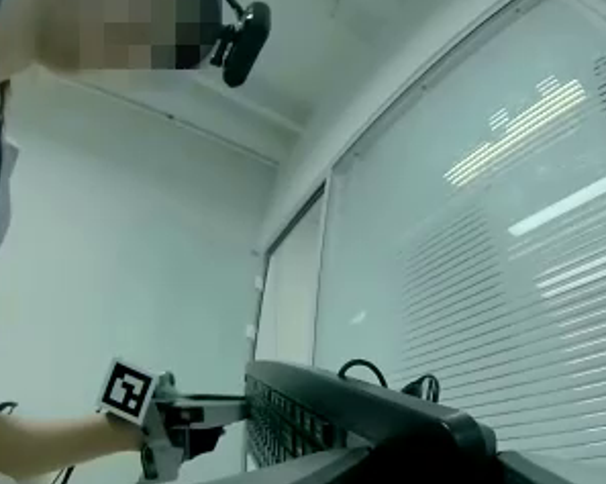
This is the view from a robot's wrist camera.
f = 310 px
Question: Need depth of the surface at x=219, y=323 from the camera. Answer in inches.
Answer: Along the camera's viewing axis, the surface at x=219, y=323 is 79.2 in out.

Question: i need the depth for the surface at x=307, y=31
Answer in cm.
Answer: The camera sees the surface at x=307, y=31 at a depth of 215.8 cm.

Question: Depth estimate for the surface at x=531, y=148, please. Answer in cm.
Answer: The camera is separated from the surface at x=531, y=148 by 54.1 cm.

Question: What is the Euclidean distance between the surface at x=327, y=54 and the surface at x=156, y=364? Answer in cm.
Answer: A straight line from the surface at x=327, y=54 to the surface at x=156, y=364 would be 228.4 cm long.

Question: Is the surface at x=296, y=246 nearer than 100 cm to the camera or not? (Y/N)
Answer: N

